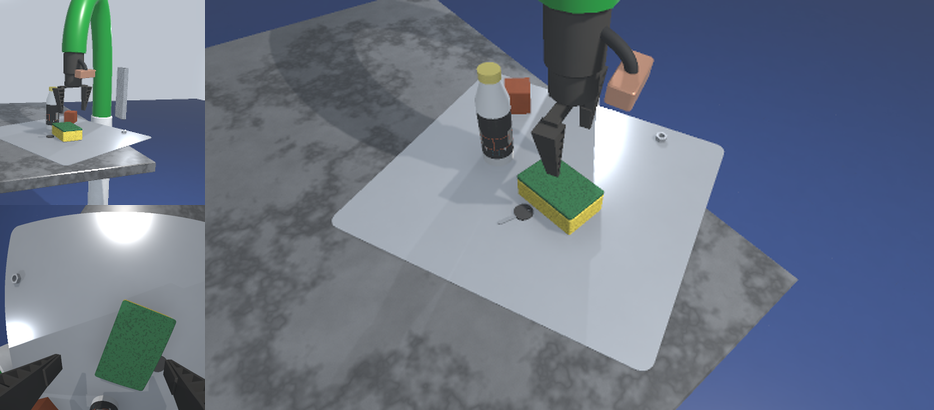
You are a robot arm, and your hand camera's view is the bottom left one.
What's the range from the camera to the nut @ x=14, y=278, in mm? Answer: Approximately 221 mm
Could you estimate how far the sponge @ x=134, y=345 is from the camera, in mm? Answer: Approximately 162 mm
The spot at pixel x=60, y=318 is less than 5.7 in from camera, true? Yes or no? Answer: No
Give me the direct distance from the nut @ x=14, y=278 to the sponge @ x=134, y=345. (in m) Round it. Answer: Approximately 0.22 m
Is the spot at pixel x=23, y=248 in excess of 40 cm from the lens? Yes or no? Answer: No
